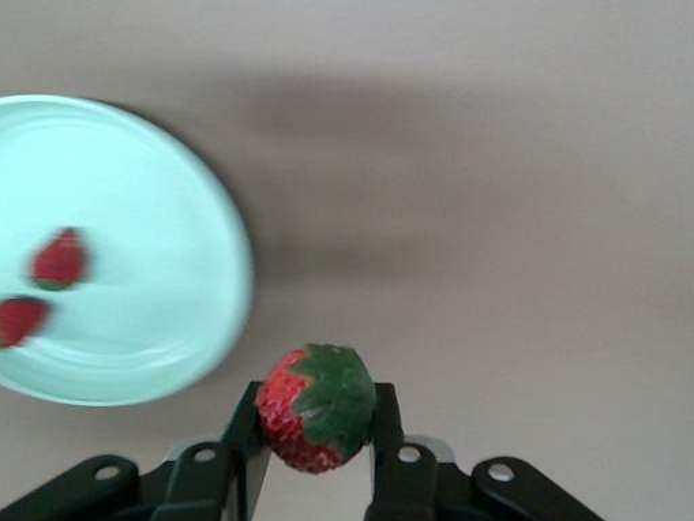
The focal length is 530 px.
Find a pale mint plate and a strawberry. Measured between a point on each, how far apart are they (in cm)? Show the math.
Pale mint plate: pixel (12, 169), depth ~ 30.1 cm
Strawberry: pixel (315, 397), depth ~ 13.3 cm
Gap across the image ~ 19.9 cm
Depth gap = 30.1 - 13.3 = 16.8 cm
Distance = sqrt(gap across the image**2 + depth gap**2) = sqrt(19.9**2 + 16.8**2) = 26.0 cm
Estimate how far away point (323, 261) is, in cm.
33.2
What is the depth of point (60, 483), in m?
0.105
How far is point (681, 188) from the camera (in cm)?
31.8
